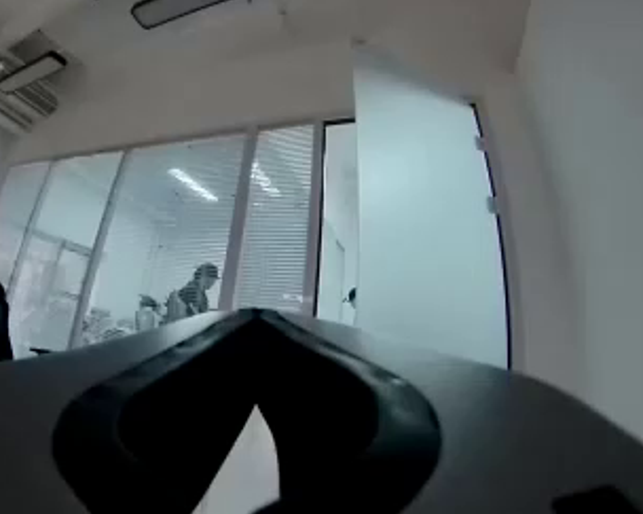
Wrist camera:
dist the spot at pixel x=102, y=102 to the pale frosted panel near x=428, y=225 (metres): 3.17
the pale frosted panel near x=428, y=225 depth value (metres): 1.16
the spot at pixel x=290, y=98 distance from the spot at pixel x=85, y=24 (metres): 2.54
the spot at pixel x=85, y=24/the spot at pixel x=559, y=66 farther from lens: spot at pixel x=85, y=24
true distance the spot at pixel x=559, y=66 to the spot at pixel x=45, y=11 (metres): 3.81
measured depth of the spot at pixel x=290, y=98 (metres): 1.86
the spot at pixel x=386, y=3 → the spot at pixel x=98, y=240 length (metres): 2.78
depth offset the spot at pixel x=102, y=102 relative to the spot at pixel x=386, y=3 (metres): 0.64
